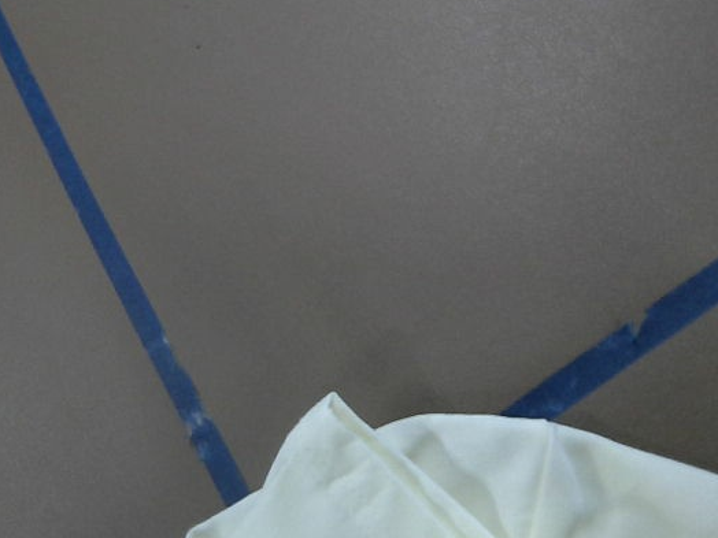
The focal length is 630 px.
> distance from camera to the spot at <148, 43> in centimeters?
Around 26.9 centimeters
> What is the true 3D distance from the spot at <148, 43> to the spot at <134, 108> in centimeters?
Around 2.9 centimeters
> The spot at <313, 7> vs the spot at <344, 494>: how much deeper into the scene is the first in centimeters?
Around 5.4 centimeters
> What's the range from the camera to the spot at <39, 251> in centimeters?
Around 26.8 centimeters
> Which of these is closer to the viewer: the spot at <134, 108> or the spot at <384, 206>?
The spot at <384, 206>
